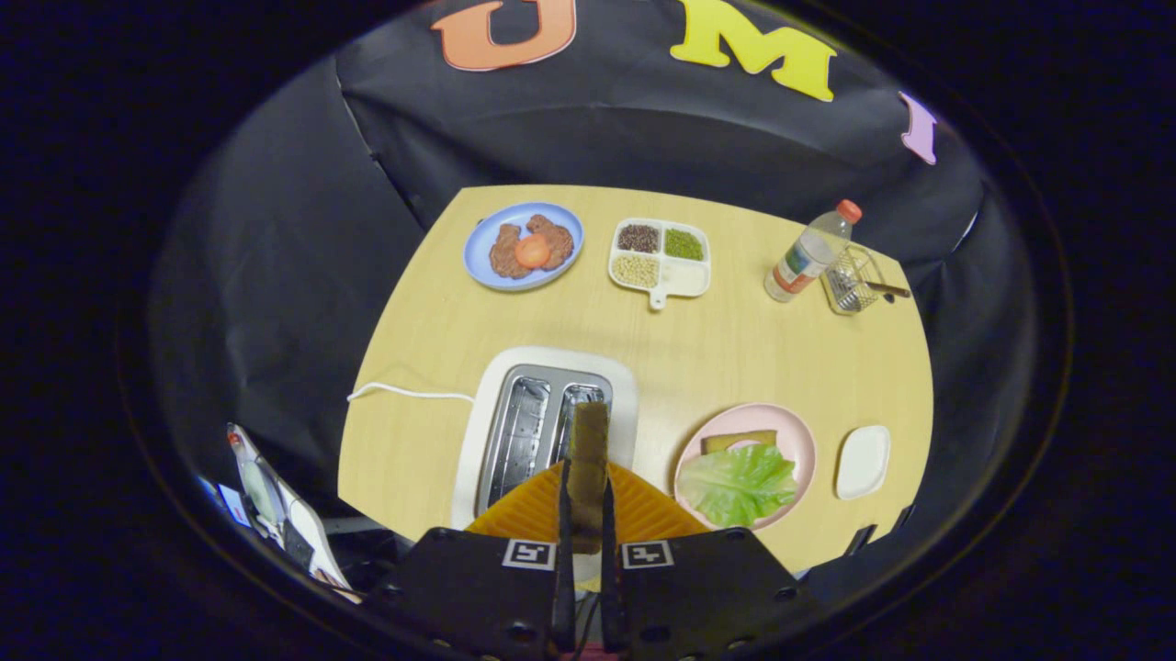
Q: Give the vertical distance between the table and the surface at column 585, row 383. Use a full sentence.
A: Measured up from the table, the surface at column 585, row 383 is at 169 mm.
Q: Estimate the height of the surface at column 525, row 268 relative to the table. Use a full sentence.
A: Relative to the table, the height of the surface at column 525, row 268 is 21 mm.
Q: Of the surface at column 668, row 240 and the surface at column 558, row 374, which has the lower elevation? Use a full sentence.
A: Of the surface at column 668, row 240 and the surface at column 558, row 374, the surface at column 668, row 240 is lower.
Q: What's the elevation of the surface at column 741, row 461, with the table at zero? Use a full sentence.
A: The surface at column 741, row 461 is 31 mm above the table.
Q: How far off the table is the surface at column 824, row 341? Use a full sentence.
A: Measured up from the table, the surface at column 824, row 341 is at 0 mm.
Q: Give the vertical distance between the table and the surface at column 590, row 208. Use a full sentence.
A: The surface at column 590, row 208 is 0 mm above the table.
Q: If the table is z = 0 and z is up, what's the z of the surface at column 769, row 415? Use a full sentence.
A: Relative to the table, the height of the surface at column 769, row 415 is 21 mm.
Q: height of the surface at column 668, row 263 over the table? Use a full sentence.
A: Relative to the table, the height of the surface at column 668, row 263 is 18 mm.
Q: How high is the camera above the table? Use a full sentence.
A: The lens's height over the table is 373 mm.
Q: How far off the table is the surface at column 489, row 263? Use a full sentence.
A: The surface at column 489, row 263 is 17 mm above the table.
